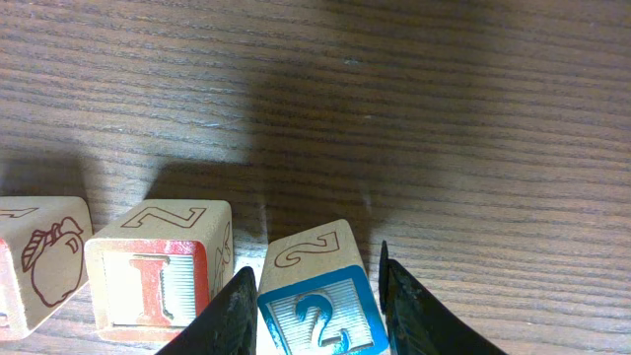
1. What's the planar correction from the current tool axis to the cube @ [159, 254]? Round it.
4 cm left / 2 cm up
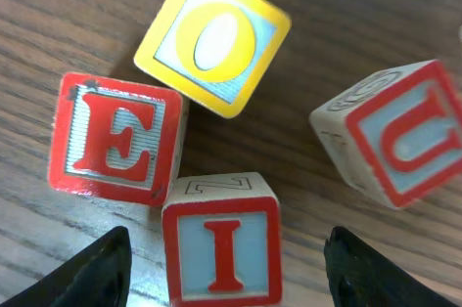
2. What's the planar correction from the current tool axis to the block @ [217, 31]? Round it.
0 cm left / 6 cm up
